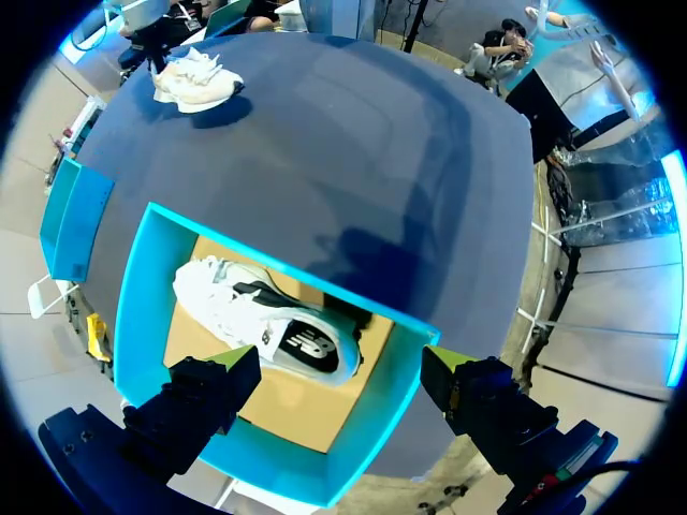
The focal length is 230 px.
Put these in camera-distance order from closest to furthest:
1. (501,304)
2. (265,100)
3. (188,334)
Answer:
1. (188,334)
2. (501,304)
3. (265,100)

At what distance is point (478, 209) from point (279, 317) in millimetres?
380

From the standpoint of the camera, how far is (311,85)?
0.381 m

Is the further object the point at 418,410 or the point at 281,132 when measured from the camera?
the point at 281,132

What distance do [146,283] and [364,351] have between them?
34.6 centimetres

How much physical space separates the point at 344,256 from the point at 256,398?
280 millimetres

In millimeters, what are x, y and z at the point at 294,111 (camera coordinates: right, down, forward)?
(-93, -301, 372)

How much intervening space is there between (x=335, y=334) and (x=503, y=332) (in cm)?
33.9

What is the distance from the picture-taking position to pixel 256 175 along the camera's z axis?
35.6cm

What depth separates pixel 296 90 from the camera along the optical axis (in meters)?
0.379

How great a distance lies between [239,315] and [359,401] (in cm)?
22.8

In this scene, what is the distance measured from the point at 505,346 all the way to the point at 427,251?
129.2 cm

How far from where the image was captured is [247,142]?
1.190 ft

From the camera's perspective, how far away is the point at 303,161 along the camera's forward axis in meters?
0.360

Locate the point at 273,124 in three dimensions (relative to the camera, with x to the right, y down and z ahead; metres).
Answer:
(-0.132, -0.266, 0.368)

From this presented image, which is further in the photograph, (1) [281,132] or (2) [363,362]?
(1) [281,132]

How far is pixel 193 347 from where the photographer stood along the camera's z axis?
0.317 metres

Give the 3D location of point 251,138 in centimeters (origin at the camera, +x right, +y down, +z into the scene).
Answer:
(-17.2, -23.6, 36.4)

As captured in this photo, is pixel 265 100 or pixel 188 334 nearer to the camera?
pixel 188 334

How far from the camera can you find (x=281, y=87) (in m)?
0.380

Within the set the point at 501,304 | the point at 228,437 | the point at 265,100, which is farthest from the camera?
the point at 265,100

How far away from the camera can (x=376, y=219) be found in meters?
0.352

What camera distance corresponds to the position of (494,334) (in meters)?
0.339
